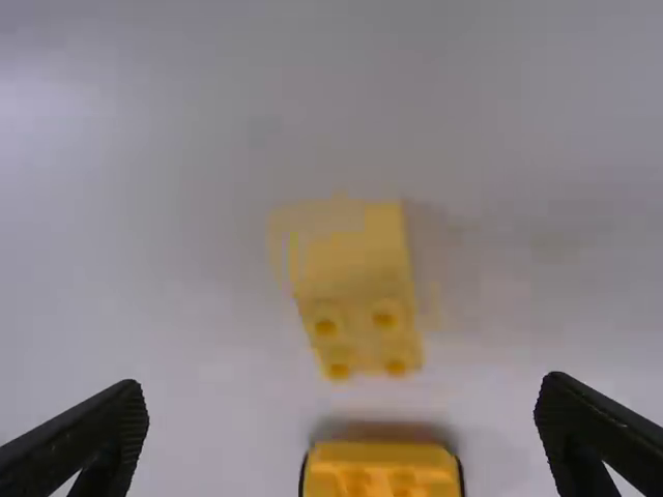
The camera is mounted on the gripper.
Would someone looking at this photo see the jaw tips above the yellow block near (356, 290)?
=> No.
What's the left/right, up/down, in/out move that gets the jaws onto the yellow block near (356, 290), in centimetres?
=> Right: 0.4 centimeters / up: 1.7 centimeters / forward: 2.1 centimeters.
